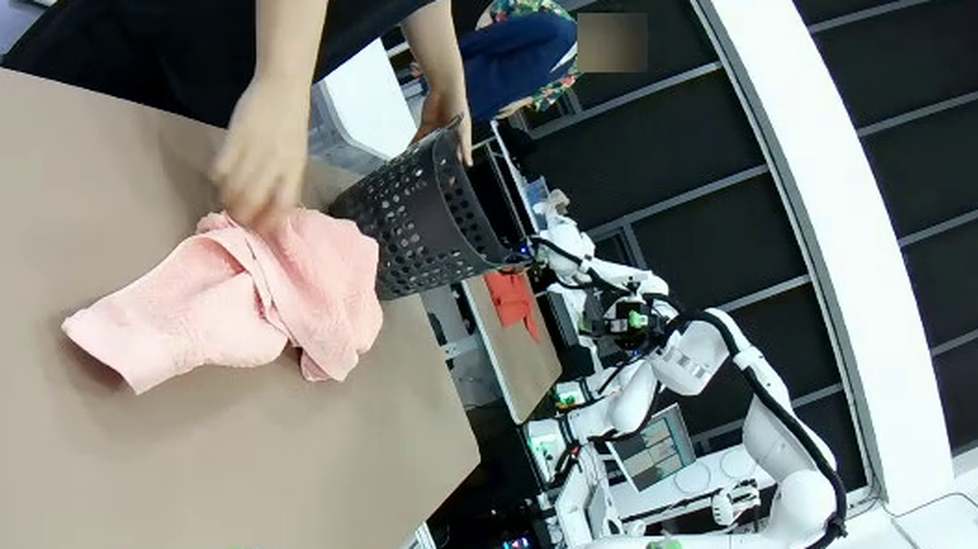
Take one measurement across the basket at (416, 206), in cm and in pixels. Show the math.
Physical size ≈ 20.6 cm
Opposite edges: (387, 163), (442, 285)
Size in pixels = √((442 − 387)² + (285 − 163)²) = 134 px
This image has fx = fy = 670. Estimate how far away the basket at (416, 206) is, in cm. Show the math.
Depth = focal length × physical size ÷ size in pixels = 670 × 20.6 ÷ 134 = 103.0 cm
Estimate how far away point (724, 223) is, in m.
4.558
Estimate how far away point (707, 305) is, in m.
4.711
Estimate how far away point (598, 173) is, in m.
4.720
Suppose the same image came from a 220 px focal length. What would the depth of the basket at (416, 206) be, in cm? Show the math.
Depth = focal length × physical size ÷ size in pixels = 220 × 20.6 ÷ 134 = 33.8 cm
